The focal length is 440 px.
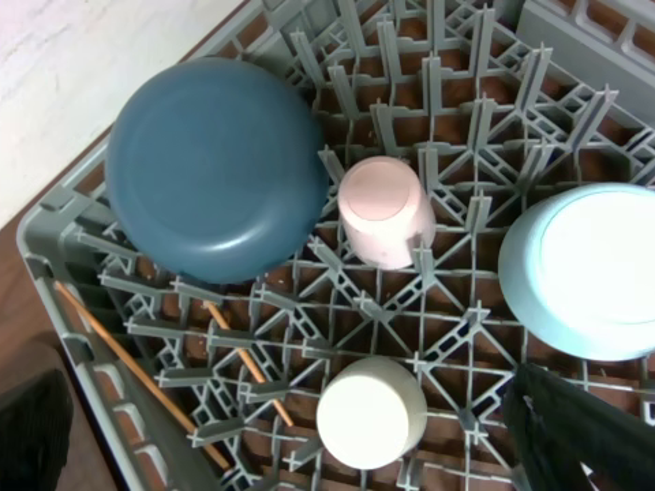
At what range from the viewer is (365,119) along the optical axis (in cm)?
42.7

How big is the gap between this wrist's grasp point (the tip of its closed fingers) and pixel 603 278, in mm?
249

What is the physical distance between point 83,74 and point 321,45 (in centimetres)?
26.4

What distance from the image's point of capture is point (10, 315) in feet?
1.622

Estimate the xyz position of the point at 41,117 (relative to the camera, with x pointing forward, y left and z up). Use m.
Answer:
(0.466, 0.323, 0.145)

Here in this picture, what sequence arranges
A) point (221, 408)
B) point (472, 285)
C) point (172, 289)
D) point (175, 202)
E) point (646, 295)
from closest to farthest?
point (646, 295) < point (175, 202) < point (472, 285) < point (221, 408) < point (172, 289)

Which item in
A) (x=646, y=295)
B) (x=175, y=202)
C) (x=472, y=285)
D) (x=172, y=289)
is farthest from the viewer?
(x=172, y=289)

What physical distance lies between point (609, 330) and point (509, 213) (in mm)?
135

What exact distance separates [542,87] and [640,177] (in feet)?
0.374

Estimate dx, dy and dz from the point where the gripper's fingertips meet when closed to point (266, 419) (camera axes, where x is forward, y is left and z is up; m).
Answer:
(0.290, 0.044, -0.118)

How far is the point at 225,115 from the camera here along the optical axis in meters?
0.343

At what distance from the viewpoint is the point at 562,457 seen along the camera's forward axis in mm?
87

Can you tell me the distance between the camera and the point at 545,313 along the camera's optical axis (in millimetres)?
288

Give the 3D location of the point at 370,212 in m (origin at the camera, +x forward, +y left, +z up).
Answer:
(0.307, -0.028, 0.023)

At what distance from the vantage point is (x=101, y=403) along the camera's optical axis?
331 millimetres

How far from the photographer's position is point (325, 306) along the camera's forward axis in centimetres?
39.2

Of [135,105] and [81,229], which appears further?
[81,229]

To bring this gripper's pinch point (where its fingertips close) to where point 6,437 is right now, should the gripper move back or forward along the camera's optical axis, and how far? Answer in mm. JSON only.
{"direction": "back", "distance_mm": 26}

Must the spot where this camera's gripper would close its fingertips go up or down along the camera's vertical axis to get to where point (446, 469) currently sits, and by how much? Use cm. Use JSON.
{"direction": "down", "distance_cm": 13.6}

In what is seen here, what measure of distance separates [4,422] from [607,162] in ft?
1.412

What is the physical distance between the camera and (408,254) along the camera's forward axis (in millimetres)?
351

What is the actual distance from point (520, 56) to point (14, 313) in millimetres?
608

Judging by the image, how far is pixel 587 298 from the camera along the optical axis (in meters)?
0.275

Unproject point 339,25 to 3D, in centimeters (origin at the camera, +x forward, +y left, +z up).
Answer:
(46.4, -1.1, 23.1)

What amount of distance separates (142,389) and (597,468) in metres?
0.383

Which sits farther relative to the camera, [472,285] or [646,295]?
[472,285]
